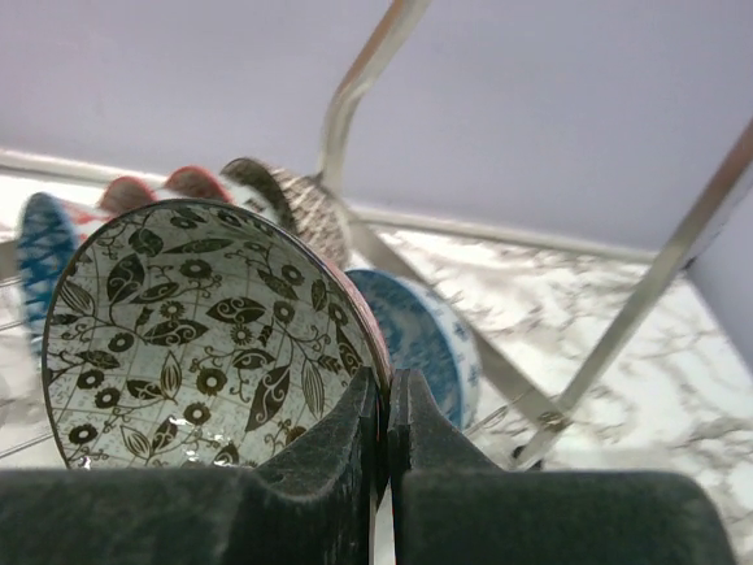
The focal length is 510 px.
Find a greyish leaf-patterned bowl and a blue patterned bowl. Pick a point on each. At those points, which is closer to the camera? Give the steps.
Greyish leaf-patterned bowl: at (204, 338), depth ≈ 18.2 cm
Blue patterned bowl: at (429, 340), depth ≈ 23.8 cm
Compare the depths: 18.2 < 23.8
Answer: greyish leaf-patterned bowl
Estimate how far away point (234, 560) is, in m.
0.031
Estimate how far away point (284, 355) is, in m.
0.185
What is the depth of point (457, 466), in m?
0.078
